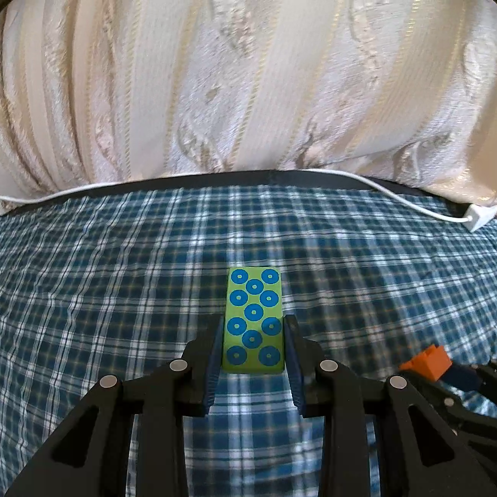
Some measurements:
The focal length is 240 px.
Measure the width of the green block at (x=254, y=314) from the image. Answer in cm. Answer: Somewhere near 2.9 centimetres.
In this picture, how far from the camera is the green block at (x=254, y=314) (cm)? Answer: It's 11.8 centimetres away.
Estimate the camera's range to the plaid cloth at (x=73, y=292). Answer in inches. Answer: 7.1 inches or so.
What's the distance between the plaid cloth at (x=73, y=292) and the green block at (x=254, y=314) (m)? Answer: That's roughly 0.187 metres.
